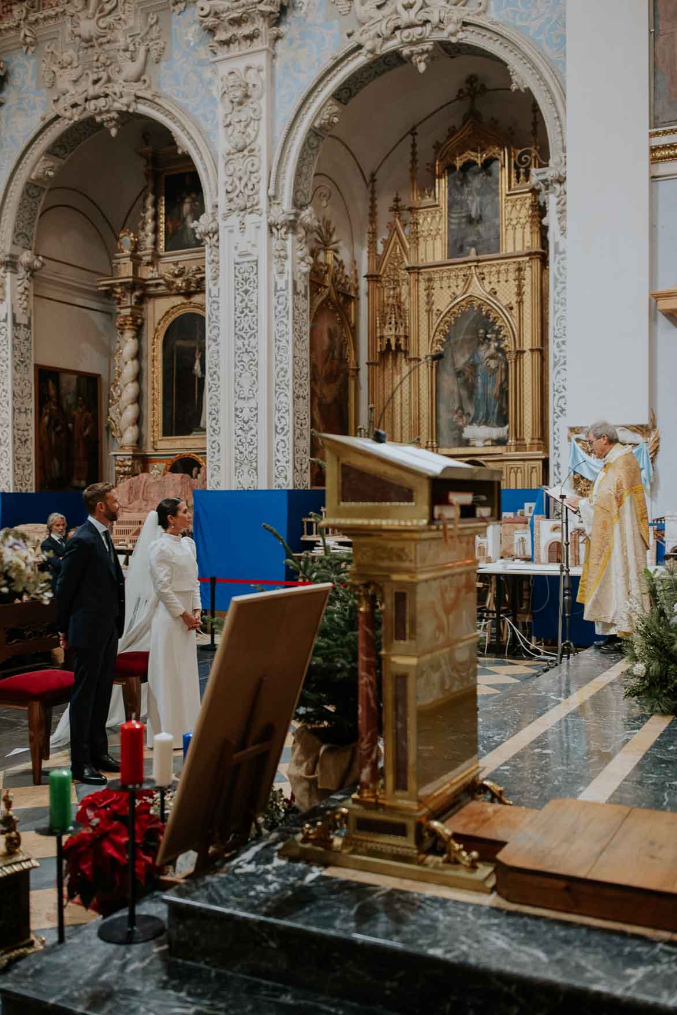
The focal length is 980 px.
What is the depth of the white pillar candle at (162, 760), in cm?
312.7
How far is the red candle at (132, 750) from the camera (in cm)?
293.9
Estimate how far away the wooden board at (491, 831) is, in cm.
309.8
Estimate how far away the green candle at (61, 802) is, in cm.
289.3
